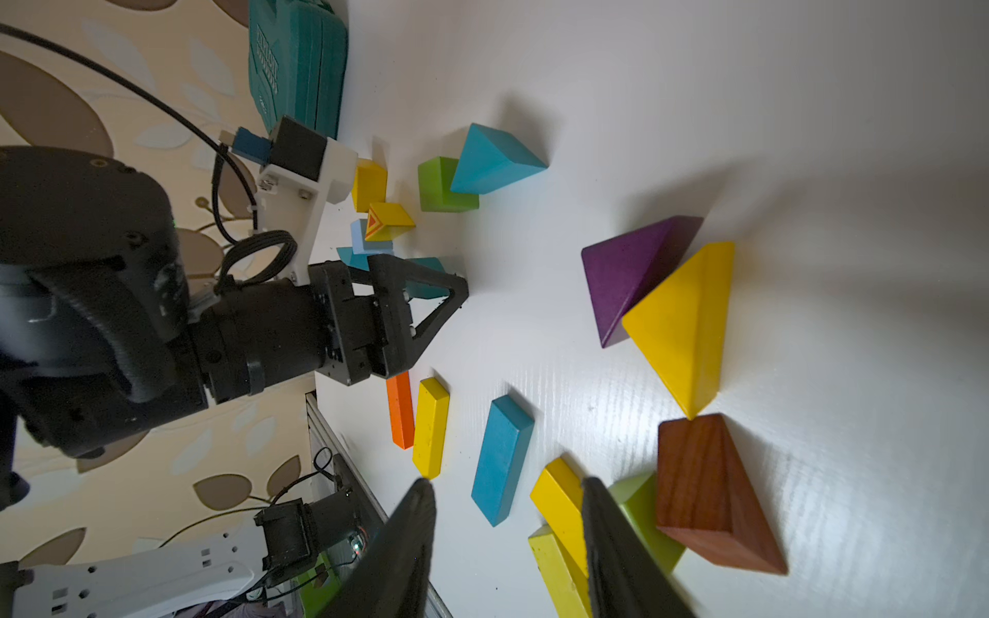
What move in the gripper's own frame would carry the fingertips to the purple wedge at pixel 631,273, in centimetres? right by 4.8 centimeters; up by 4.0 centimeters; forward by 5.8 centimeters
Work out how far left or right the yellow wedge at pixel 686,325 is from the claw. Report lengths in centimetres. right by 6.3 centimeters
If we only count the gripper's forward direction, how far is the yellow wedge at pixel 686,325 from the fingertips, in centimetres? 4.1 centimeters
Before grasping, in my camera's picture, do I need to go up or down to point straight at the yellow wedge at pixel 686,325? up
